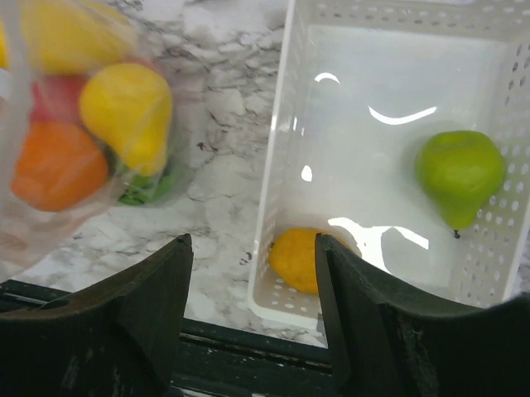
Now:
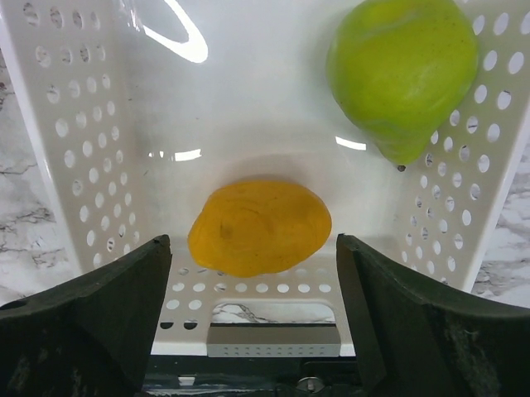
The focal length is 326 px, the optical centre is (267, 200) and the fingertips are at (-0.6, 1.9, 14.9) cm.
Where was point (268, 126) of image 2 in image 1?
[368, 196]
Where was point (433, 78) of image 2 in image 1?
[474, 173]
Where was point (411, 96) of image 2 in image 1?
[461, 181]
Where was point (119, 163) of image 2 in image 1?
[276, 200]
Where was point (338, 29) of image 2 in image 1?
[423, 144]
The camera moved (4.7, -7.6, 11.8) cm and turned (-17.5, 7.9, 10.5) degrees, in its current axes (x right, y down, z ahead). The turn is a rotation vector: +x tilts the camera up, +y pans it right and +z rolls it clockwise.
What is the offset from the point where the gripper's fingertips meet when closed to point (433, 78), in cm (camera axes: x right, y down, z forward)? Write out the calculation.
Same point in image 1: (474, 173)
Lens distortion: small
Without the rotation = (474, 173) rotated by (17.5, -7.9, -10.5) degrees = (413, 38)
Disparity in y = 38 - 78 = -40 px
Pixels from centre = 38 - 200 = -162 px
Depth = (focal length * move down - pixels from centre * move ahead) / disparity = (326 * (-7.6) - (-162) * 11.8) / (-40) = (-2477.6 - (-1911.6)) / (-40) = -566 / (-40) = 14.2 cm
Right of the camera = (x - centre x) * depth / focal length = (433 - 267) * 14.2 / 326 = 7.2 cm
Down from the camera = (y - centre y) * depth / focal length = (78 - 200) * 14.2 / 326 = -5.3 cm
From the fingertips = (right, down, depth) - fingertips = (7.2, -5.3, 14.2) - (-0.6, 1.9, 14.9) = (7.8, -7.2, -0.7) cm
Would the fingertips close on that exact spot? no
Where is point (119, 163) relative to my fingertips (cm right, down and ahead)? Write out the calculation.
Same point in image 1: (276, 200)
Lens distortion: small
Without the rotation = (276, 200) rotated by (17.5, -7.9, -10.5) degrees = (220, 100)
Disparity in x = 220 - 119 = 101 px
Pixels from centre = 220 - 267 = -47 px
Depth = (focal length * move right - pixels from centre * move ahead) / disparity = (326 * 4.7 - (-47) * 11.8) / 101 = (1532.2 - (-554.6)) / 101 = 2086.8 / 101 = 20.7 cm
Right of the camera = (x - centre x) * depth / focal length = (119 - 267) * 20.7 / 326 = -9.4 cm
Down from the camera = (y - centre y) * depth / focal length = (163 - 200) * 20.7 / 326 = -2.3 cm
From the fingertips = (right, down, depth) - fingertips = (-9.4, -2.3, 20.7) - (-0.6, 1.9, 14.9) = (-8.8, -4.2, 5.8) cm
Would the fingertips close on that exact spot? no
